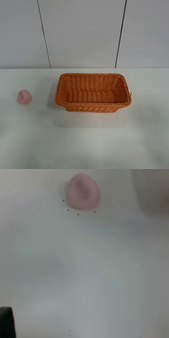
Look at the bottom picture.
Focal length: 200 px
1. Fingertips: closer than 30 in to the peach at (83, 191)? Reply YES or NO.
YES.
